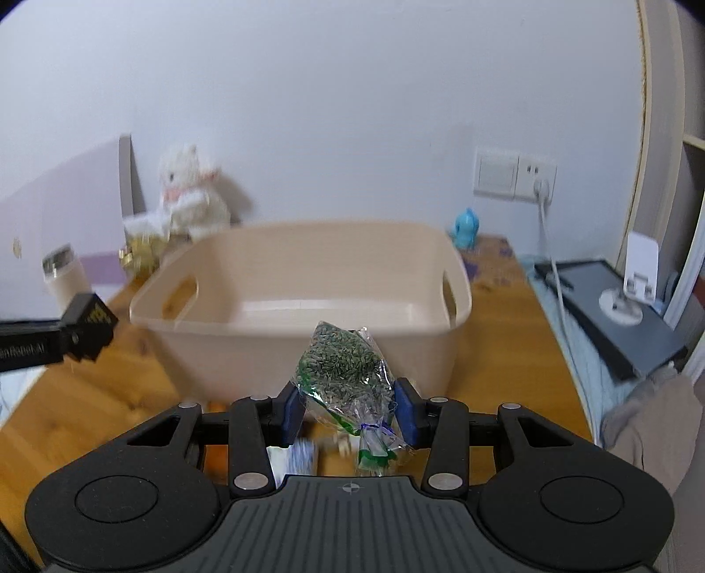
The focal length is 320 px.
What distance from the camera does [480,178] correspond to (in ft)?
1.881

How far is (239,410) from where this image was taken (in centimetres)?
8.9

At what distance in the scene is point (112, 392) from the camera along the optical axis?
0.327 m

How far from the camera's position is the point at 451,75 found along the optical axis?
0.471m

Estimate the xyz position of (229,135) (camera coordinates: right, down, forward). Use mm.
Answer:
(-252, -370, 600)

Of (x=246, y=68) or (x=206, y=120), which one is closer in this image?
(x=246, y=68)

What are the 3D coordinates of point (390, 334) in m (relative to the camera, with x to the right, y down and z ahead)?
(0.028, 0.016, 0.214)

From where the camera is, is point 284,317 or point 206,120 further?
point 206,120

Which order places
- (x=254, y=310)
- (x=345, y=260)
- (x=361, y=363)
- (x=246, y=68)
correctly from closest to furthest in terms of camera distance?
(x=361, y=363), (x=345, y=260), (x=254, y=310), (x=246, y=68)

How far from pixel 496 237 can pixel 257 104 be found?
1.846 ft

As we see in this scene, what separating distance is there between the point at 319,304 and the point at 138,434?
372mm

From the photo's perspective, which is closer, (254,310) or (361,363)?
(361,363)

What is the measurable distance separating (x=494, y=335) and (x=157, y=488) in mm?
398

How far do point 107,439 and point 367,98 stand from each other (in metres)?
0.664

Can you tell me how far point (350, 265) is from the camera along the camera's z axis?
411 mm

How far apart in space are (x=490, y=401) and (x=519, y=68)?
1.919 feet

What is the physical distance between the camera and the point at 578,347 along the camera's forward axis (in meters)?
0.435

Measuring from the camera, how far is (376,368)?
13.8 cm

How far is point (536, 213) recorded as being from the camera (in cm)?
59.1

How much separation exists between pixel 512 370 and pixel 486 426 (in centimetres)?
28.6

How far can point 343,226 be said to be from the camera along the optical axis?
0.386m

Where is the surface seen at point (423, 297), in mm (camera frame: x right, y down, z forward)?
(94, -15, 402)

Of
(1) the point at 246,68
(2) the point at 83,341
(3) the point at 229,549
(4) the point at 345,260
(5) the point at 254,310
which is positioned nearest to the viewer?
(3) the point at 229,549
